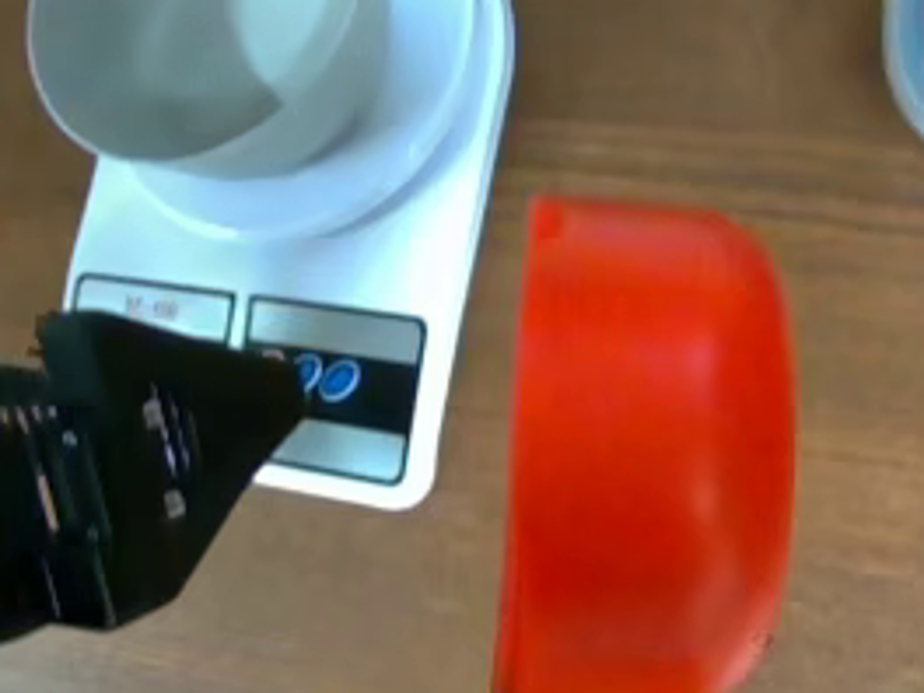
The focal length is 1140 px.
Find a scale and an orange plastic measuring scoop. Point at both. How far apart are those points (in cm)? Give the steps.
Scale: pixel (306, 264), depth ~ 38.9 cm
Orange plastic measuring scoop: pixel (649, 509), depth ~ 9.4 cm
Gap across the image ~ 9.3 cm
Depth gap = 38.9 - 9.4 = 29.5 cm
Distance = sqrt(gap across the image**2 + depth gap**2) = sqrt(9.3**2 + 29.5**2) = 30.9 cm
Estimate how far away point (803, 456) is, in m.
0.35
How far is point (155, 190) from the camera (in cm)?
39.6
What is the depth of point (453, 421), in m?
0.39
